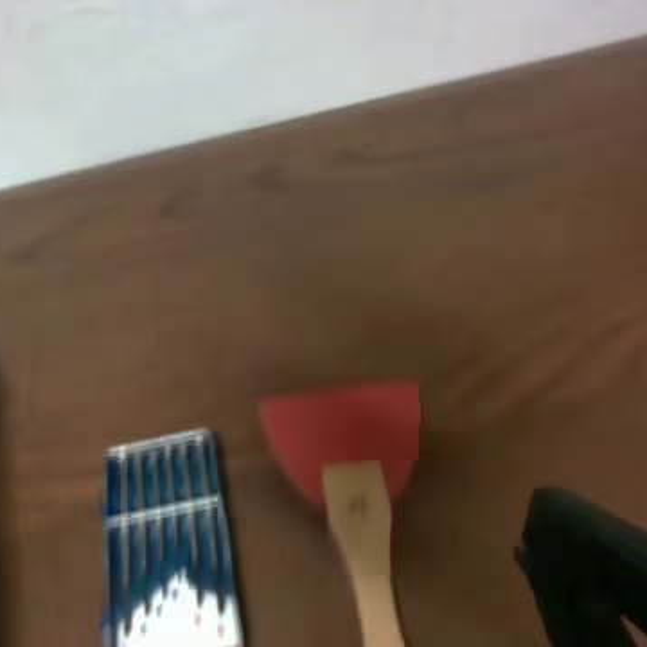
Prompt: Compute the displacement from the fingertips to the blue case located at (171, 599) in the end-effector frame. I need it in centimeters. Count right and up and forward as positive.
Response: -3.8, -19.5, 15.1

